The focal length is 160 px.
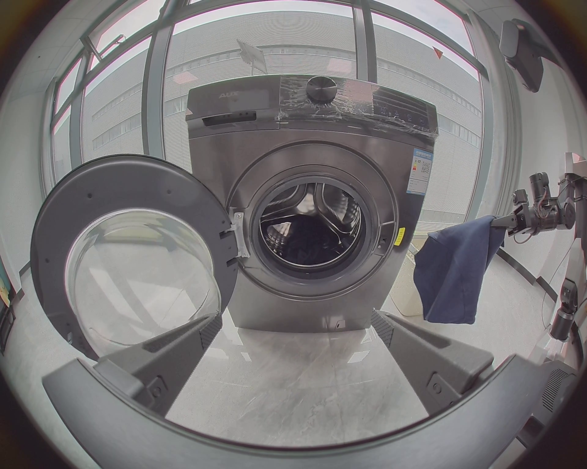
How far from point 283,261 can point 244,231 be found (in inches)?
7.05

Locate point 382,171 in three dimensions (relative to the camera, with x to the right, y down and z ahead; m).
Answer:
(0.198, -0.139, 0.313)

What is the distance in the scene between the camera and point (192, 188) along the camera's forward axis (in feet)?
0.819

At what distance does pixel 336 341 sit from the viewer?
0.573 m

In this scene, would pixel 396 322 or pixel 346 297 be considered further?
pixel 346 297

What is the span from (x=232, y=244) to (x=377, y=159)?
0.379 meters

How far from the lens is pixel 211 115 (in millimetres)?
255

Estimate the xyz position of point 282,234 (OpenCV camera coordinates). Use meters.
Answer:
(-0.046, 0.002, 0.698)

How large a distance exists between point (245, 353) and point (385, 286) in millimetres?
581

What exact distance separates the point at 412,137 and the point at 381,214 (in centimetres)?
19.8

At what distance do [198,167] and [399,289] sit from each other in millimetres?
945

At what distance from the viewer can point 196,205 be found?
0.265 meters

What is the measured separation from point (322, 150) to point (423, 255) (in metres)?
0.368

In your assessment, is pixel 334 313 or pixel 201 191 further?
pixel 334 313

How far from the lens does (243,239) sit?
1.332 ft

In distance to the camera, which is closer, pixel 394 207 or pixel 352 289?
pixel 394 207

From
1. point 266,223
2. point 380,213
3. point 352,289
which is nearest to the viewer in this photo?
point 380,213

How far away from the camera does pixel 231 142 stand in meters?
0.293

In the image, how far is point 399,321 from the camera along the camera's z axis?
7.0cm

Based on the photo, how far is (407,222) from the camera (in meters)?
0.366

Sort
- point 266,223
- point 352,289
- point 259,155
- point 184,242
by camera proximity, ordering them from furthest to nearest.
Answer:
1. point 266,223
2. point 352,289
3. point 259,155
4. point 184,242

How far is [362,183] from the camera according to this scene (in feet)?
1.098

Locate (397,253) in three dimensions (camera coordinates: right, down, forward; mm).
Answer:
(305, 58, 410)
